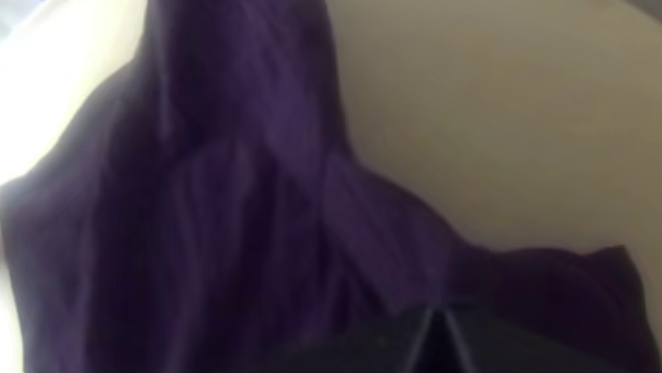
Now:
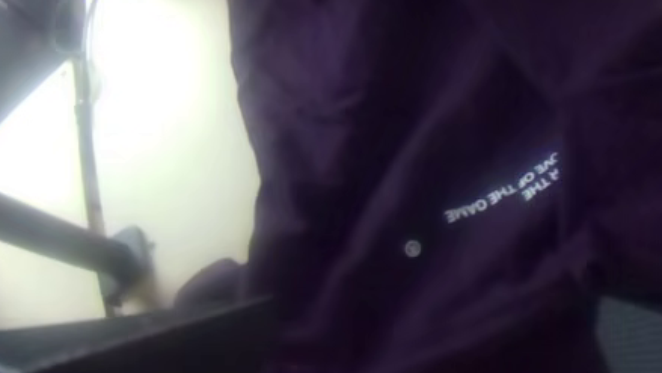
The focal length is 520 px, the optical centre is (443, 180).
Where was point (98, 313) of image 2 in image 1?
out of view
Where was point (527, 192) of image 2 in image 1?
out of view
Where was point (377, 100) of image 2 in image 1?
out of view
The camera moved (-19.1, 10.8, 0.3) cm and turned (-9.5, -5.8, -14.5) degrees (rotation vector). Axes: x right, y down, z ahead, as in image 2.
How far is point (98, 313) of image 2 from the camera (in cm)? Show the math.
In image 1: out of view, so can't triangulate
Depth by eye ≈ 32.8 cm
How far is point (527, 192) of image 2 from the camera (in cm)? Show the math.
In image 1: out of view, so can't triangulate
Depth by eye ≈ 28.8 cm
